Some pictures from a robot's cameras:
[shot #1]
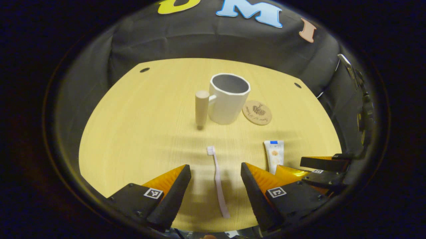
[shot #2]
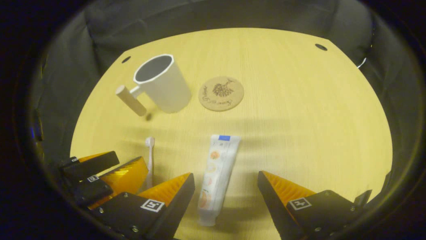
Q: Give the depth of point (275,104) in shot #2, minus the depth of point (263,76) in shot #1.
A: -9 inches
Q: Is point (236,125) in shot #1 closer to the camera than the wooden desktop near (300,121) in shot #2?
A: No
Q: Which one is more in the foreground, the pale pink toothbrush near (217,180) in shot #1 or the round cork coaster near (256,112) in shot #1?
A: The pale pink toothbrush
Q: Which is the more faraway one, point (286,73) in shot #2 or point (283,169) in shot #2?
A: Point (286,73) in shot #2
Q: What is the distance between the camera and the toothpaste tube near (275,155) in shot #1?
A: 8 inches
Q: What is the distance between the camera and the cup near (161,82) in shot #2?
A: 7 inches
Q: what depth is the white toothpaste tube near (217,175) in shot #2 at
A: 7 inches
